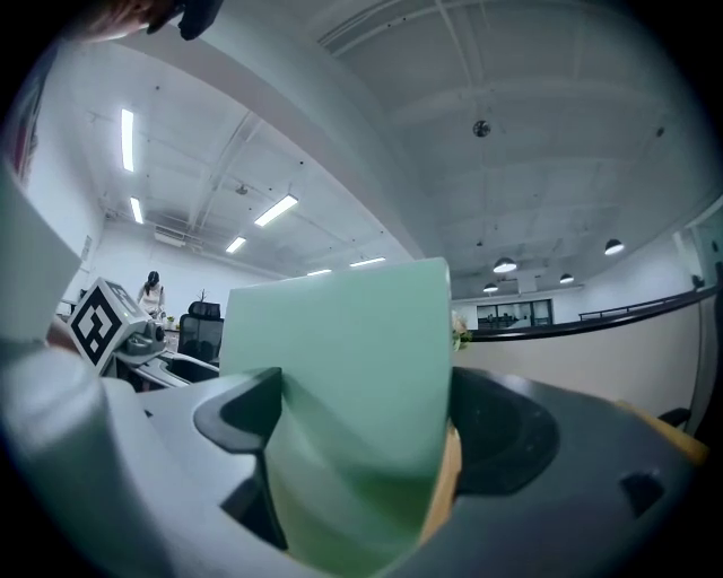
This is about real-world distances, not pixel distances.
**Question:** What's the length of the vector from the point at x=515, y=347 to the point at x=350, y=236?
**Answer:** It comes to 15.2 ft.

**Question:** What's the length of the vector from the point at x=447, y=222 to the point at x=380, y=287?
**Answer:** It comes to 14.1 ft.

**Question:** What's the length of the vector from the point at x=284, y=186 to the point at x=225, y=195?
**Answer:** It comes to 4.5 ft.

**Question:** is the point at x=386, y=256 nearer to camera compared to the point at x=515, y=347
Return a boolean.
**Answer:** False

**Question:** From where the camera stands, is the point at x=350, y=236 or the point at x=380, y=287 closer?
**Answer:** The point at x=380, y=287, I think.

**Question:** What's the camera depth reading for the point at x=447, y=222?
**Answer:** It's 11.8 ft away.

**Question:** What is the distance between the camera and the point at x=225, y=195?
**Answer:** The depth is 9.1 ft.

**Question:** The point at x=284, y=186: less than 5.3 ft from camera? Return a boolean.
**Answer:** False

